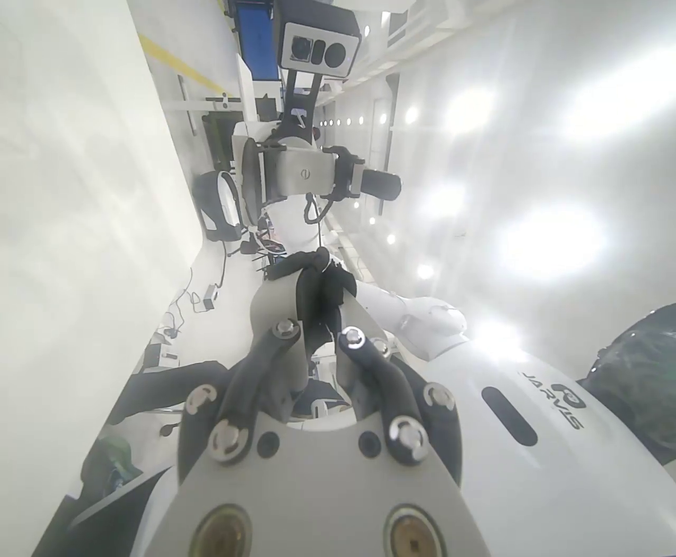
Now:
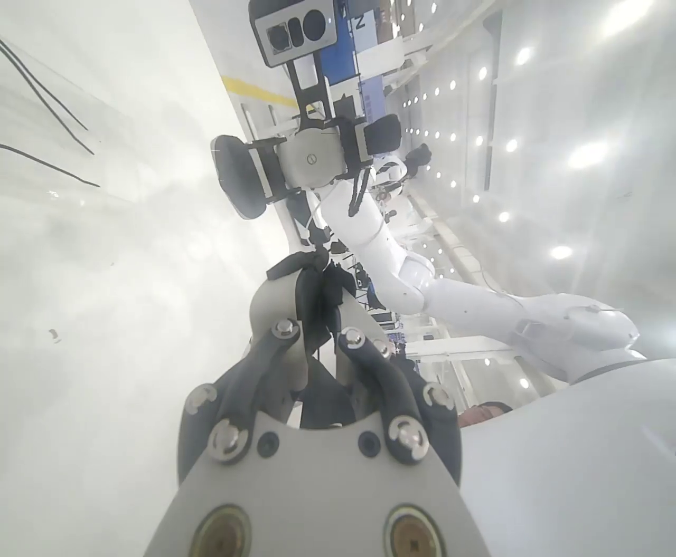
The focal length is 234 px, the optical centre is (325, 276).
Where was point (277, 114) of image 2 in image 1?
[187, 89]
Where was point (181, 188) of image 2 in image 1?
[73, 147]
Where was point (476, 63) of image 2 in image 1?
[379, 108]
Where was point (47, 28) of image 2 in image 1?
out of view
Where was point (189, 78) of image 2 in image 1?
[93, 16]
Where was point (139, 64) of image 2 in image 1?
out of view
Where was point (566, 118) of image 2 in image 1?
[433, 172]
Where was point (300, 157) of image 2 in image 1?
moved
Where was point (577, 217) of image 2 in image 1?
[435, 246]
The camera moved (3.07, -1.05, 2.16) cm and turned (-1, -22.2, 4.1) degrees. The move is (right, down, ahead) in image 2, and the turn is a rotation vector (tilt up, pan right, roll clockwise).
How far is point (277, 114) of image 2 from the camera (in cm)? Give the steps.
Match in image 1: (187, 89)
Lens distortion: small
Without the rotation = (187, 89) rotated by (1, 22.2, -4.1) degrees = (279, 115)
Shift in x = 279 − 277 = 2 px, too small to triangulate
Depth ≈ 262.9 cm
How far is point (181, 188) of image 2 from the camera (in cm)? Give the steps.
Match in image 1: (73, 147)
Lens distortion: small
Without the rotation = (73, 147) rotated by (1, 22.2, -4.1) degrees = (209, 187)
Shift in x = 209 − 181 = 28 px
Pixels from centre = 209 − 325 = -116 px
Depth = (focal length × move right − pixels from centre × move ahead) / shift = (234 × 3.07 − (-116) × 2.16) / 28 = (718.38 − (-250.56)) / 28 = 968.94 / 28 = 34.6 cm
